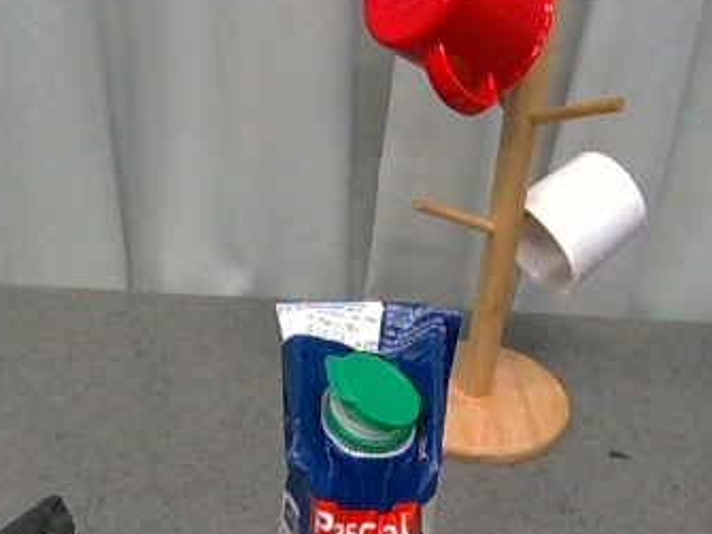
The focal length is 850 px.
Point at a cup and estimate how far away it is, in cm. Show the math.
Pixel: (583, 211)
Endpoints: (522, 269), (624, 170)
Span in the image = √((624 − 522)² + (269 − 170)²) = 142 px
Actual span ≈ 9.3 cm
Distance from the camera = focal length × actual span / span in the image = 850 × 9.3 / 142 = 55.7 cm
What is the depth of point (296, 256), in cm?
69.0
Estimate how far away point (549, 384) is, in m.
0.607
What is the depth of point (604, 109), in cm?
42.3
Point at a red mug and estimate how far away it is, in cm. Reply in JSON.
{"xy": [455, 5], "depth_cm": 38.4}
